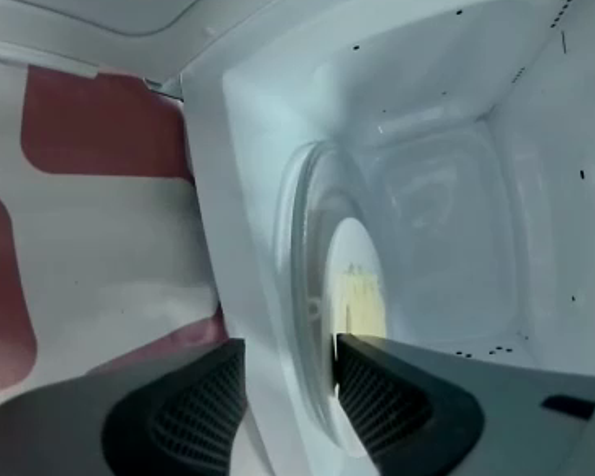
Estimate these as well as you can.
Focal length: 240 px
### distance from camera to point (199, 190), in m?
0.106 meters.

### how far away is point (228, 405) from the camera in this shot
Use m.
0.087 meters.

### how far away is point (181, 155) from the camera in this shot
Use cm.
12.2 centimeters.

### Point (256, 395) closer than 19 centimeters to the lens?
Yes.

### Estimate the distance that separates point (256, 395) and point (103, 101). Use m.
0.156 meters.

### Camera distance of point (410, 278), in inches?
12.3 inches.

